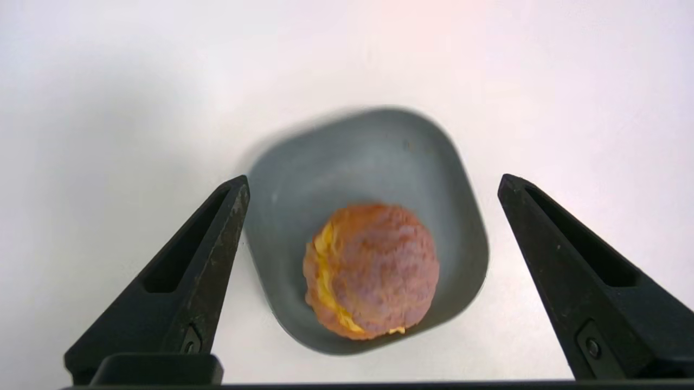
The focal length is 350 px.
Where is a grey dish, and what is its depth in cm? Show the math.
Position in the image: (379, 156)
Edges: (256, 267), (472, 195)
Size in pixels = √((472 − 256)² + (267 − 195)²) = 228 px
True size ≈ 14.3 cm
Distance from the camera = focal length × true size ÷ size in pixels = 350 × 14.3 ÷ 228 = 22.0 cm
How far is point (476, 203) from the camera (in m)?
0.22
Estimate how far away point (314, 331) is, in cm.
22.7
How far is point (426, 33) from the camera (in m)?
0.24
